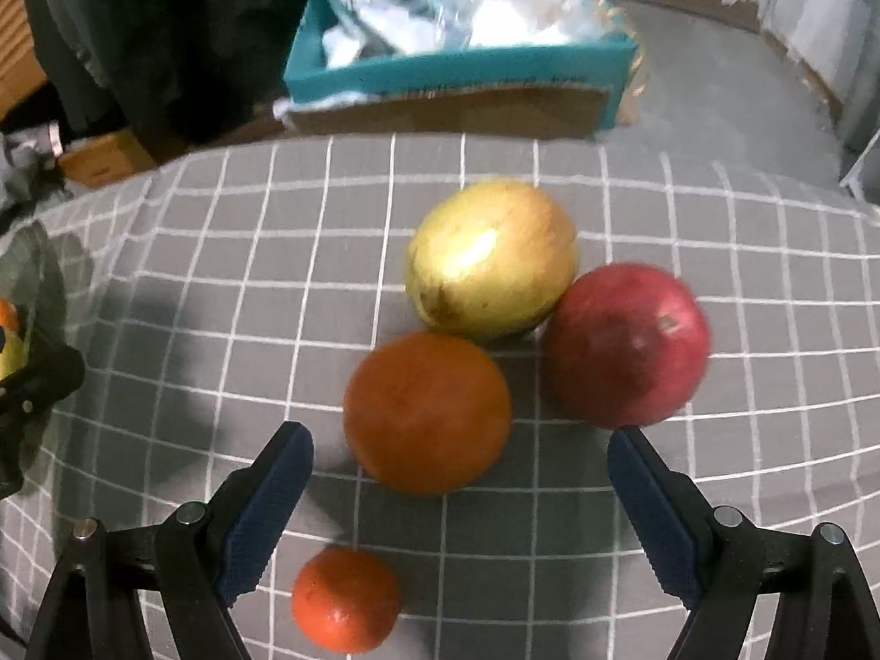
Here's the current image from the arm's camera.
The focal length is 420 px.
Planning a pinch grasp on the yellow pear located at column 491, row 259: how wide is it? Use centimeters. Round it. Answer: 6 centimeters
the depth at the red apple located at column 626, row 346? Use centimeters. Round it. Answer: 14 centimeters
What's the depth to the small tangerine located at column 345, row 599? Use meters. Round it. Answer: 0.12 meters
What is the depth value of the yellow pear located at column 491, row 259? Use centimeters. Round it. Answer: 15 centimeters
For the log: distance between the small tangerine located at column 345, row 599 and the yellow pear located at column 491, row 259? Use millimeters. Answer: 138 millimeters
